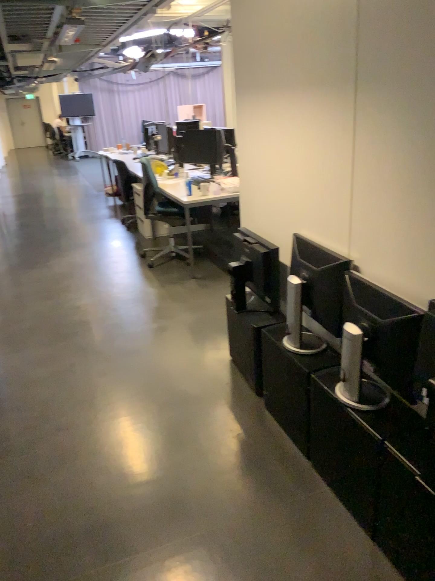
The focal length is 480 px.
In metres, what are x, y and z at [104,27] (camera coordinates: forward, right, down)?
(3.88, -0.90, -2.07)

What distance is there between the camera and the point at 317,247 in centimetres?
223

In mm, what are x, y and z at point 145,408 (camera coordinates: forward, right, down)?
(2637, -391, 679)

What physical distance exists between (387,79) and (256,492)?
1653mm

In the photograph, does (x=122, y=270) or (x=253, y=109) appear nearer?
(x=253, y=109)

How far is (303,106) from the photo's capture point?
2102 millimetres

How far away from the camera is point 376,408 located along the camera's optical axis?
5.74 feet

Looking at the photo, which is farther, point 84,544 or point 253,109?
point 253,109

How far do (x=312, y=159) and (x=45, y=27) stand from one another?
237 centimetres

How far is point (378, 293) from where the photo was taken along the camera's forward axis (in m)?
1.74

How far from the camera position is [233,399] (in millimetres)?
2668

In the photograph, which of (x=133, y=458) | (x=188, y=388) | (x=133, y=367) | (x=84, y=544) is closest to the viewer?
(x=84, y=544)

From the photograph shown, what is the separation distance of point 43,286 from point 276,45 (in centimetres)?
321

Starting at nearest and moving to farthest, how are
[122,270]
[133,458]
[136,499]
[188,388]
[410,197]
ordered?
1. [410,197]
2. [136,499]
3. [133,458]
4. [188,388]
5. [122,270]

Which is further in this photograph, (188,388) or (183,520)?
(188,388)

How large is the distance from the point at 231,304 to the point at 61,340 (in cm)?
146

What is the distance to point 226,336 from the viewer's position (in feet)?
10.8

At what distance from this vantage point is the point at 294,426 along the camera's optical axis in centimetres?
231

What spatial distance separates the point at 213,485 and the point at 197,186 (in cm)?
313

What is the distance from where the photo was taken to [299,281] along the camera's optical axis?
83.0 inches

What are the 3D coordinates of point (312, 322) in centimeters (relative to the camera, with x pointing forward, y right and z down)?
(220, 44, 17)

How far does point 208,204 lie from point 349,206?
8.43ft

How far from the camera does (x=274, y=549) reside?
5.79ft
